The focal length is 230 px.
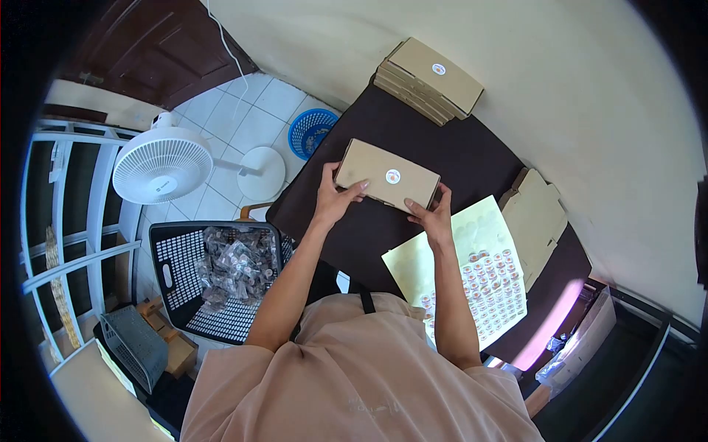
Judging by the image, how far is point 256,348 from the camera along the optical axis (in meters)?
0.270

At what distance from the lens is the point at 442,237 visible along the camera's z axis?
0.415m

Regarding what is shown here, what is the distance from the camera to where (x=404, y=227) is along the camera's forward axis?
55.6cm

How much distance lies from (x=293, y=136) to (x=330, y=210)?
0.828 m

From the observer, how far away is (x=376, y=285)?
1.884ft

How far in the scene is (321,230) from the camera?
415 millimetres

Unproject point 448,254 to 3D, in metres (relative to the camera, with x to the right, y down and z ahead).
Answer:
(0.155, 0.041, 0.410)

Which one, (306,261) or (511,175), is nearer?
(306,261)

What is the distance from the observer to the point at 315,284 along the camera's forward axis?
3.415ft

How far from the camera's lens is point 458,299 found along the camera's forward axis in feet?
1.268

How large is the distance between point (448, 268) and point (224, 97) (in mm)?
1777

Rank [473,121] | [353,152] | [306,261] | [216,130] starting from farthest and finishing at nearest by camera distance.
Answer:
[216,130] → [473,121] → [353,152] → [306,261]

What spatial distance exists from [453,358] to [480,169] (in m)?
0.469

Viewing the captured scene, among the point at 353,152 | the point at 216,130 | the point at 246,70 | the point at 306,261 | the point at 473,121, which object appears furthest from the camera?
the point at 216,130

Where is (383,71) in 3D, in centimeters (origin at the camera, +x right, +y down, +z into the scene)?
(3.8, -36.0, 41.4)

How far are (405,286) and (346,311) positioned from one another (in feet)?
0.602

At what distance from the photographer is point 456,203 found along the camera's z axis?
57.0 cm

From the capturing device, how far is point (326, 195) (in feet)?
1.431

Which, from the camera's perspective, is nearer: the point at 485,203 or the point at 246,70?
the point at 485,203

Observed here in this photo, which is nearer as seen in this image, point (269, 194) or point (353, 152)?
point (353, 152)

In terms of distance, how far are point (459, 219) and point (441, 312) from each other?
0.255m

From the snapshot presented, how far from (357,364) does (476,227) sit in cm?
43.7

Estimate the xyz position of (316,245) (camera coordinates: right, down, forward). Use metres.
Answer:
(-0.091, 0.023, 0.407)
